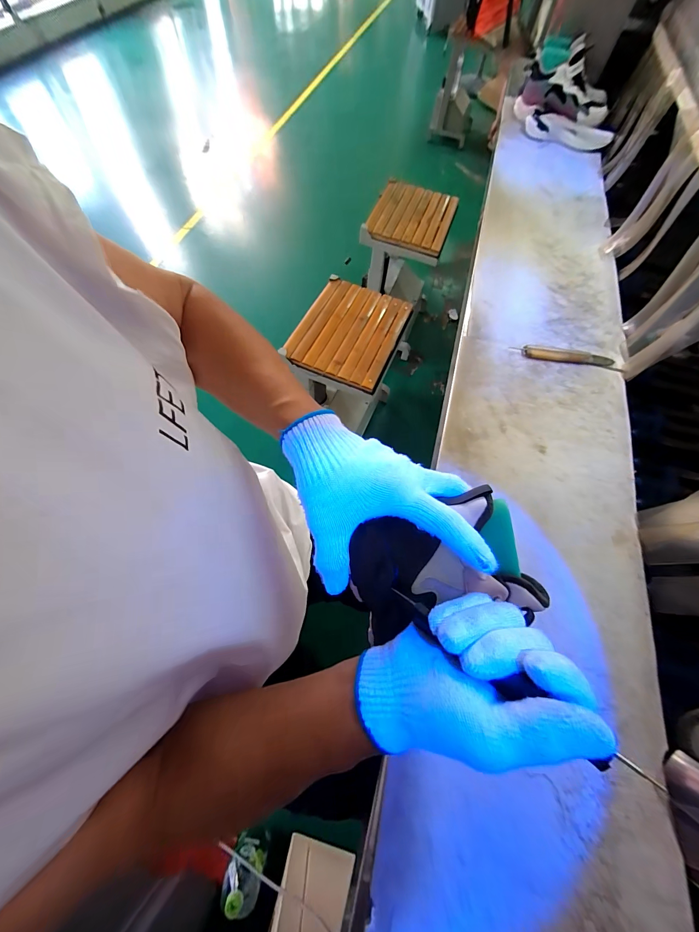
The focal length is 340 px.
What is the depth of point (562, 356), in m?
0.612
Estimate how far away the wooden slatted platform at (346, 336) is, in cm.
99.3
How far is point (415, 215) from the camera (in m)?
1.218
